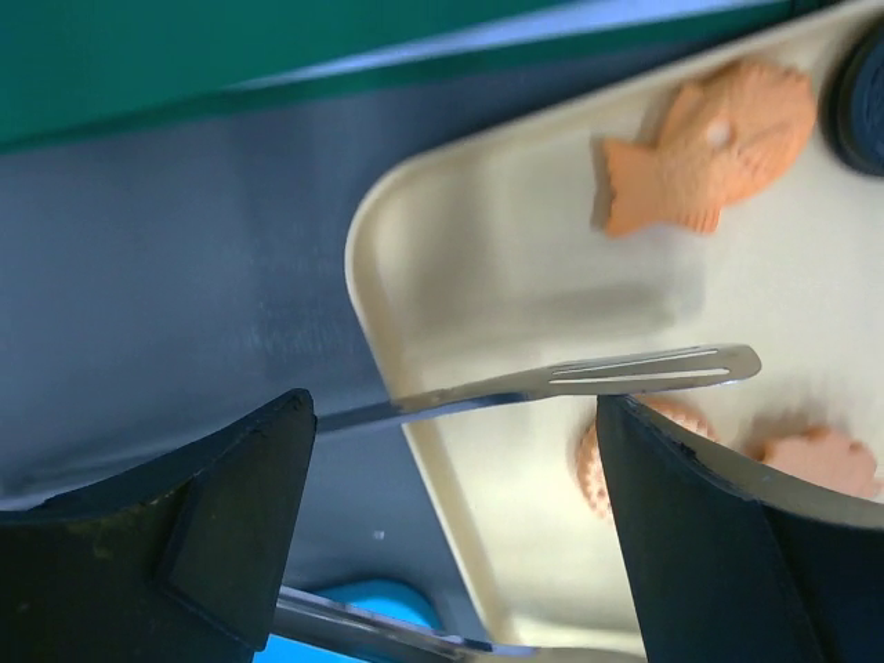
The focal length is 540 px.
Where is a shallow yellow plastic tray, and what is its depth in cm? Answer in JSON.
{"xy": [484, 275], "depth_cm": 17.4}
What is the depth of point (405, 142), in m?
0.165
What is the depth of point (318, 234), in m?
0.175
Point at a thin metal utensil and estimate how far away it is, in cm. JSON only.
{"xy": [705, 365], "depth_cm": 17.4}
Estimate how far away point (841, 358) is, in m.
0.177
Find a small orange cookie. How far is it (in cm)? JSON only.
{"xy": [590, 475], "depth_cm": 18.4}
